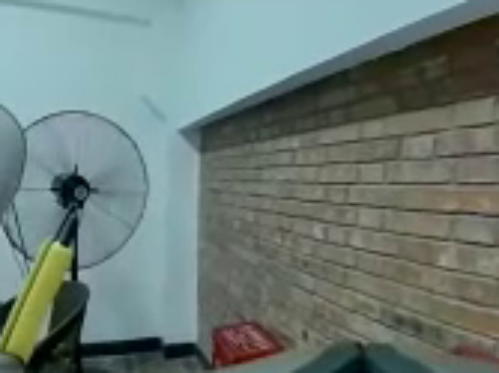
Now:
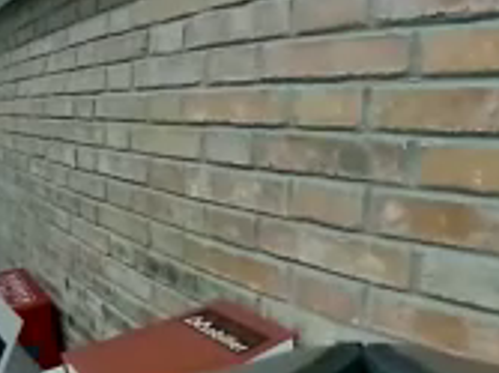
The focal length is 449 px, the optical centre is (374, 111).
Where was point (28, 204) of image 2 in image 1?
[267, 268]
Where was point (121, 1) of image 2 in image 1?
[372, 115]
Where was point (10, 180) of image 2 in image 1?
[247, 247]
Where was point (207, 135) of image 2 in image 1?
[456, 221]
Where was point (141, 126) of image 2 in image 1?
[394, 212]
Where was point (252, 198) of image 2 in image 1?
[494, 268]
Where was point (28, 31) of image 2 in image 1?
[272, 129]
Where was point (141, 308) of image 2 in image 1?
hidden
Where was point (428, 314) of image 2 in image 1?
out of view
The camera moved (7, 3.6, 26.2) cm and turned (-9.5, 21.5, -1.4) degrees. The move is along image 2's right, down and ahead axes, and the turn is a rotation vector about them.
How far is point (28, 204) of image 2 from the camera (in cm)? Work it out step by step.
In image 1: (267, 268)
Lens distortion: too large to triangulate
Estimated depth ≈ 117.7 cm
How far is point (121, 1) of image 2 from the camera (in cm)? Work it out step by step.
In image 1: (372, 115)
Lens distortion: too large to triangulate
Estimated depth ≈ 81.2 cm
